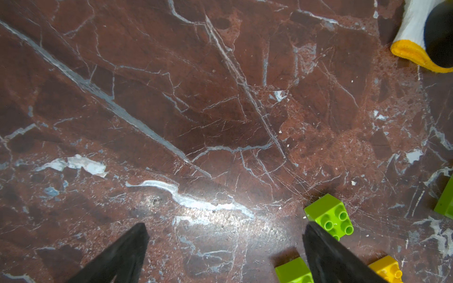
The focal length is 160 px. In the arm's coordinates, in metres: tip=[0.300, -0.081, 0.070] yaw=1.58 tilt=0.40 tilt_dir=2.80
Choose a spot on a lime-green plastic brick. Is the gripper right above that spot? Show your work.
Lime-green plastic brick: at (326, 211)
Going straight down, the gripper lands at: (217, 190)
Offset right in the picture ≈ 0.103 m
Offset up in the picture ≈ -0.019 m
Picture right, in the arm's axes = (cos(yaw), sin(yaw)) = (cos(1.58), sin(1.58)) = (-0.009, 1.000)
Picture up, in the arm's axes = (-sin(yaw), cos(yaw)) = (-1.000, -0.009)
Move = offset right × picture right + offset up × picture up = 0.103 × (-0.009, 1.000) + (-0.019) × (-1.000, -0.009) = (0.018, 0.103) m
Goal = tip + move = (0.300, -0.081) + (0.018, 0.103) = (0.318, 0.022) m
Distance to move = √(0.018² + 0.103²) = 0.105 m
Lined up (within 0.02 m)? 0.105 ≥ 0.02, so no
